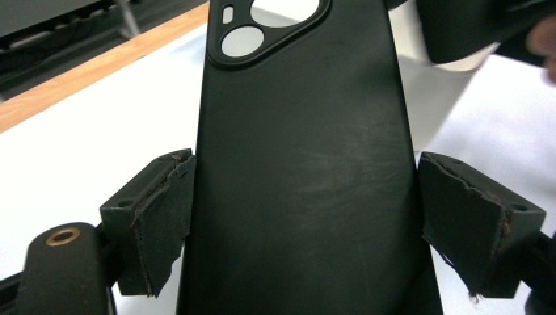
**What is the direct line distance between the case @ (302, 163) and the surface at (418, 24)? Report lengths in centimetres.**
Somewhere around 5.5cm.

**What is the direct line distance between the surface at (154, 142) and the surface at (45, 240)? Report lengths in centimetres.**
Somewhere around 24.8cm.

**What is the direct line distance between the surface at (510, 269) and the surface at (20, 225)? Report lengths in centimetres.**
Somewhere around 31.8cm.

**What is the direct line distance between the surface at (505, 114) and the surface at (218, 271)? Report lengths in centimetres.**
Somewhere around 34.8cm.

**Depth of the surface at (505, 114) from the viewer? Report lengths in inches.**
Close to 11.9in.

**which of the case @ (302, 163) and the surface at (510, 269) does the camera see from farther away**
The case @ (302, 163) lies farther out.

